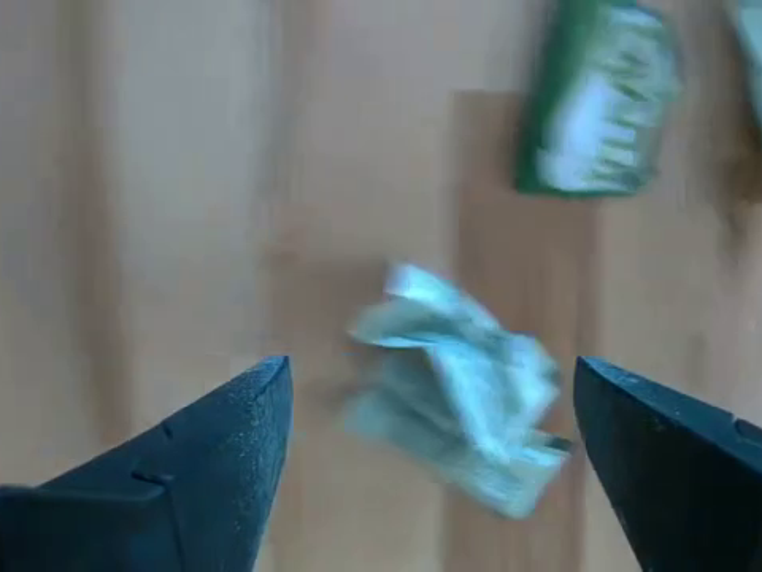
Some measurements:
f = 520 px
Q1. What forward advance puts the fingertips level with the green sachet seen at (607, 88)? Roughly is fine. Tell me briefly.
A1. About 4 cm along the axis.

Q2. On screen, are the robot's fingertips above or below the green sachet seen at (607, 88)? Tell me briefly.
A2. In the photo, the robot's fingertips are below the green sachet seen at (607, 88).

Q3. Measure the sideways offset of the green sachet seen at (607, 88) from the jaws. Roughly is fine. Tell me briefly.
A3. About 4 cm to the right.

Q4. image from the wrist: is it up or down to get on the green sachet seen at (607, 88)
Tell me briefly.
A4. Up, in the camera frame.

